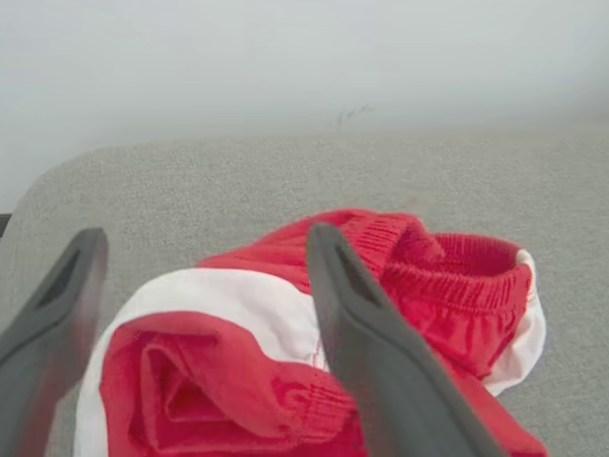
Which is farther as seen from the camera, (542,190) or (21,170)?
(21,170)

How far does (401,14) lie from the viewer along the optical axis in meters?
0.631

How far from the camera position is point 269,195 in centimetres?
36.1

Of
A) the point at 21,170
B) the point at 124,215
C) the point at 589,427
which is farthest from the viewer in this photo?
the point at 21,170

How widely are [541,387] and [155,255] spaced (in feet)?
0.718

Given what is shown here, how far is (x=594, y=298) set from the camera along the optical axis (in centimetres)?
33.0

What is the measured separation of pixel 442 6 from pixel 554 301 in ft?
1.403

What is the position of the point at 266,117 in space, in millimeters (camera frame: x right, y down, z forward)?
(-51, -145, 677)

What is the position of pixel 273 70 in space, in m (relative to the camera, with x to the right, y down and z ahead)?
(-0.039, -0.191, 0.633)

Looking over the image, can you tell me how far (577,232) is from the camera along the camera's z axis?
0.370 metres

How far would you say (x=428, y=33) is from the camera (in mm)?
657

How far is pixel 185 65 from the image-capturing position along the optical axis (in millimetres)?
592

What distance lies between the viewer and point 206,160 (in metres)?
0.392

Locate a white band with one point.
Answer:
[230, 293]

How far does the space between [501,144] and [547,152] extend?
3.2 centimetres

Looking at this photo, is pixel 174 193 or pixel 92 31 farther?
pixel 92 31

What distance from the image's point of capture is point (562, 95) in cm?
78.1

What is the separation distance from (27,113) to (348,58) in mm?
395
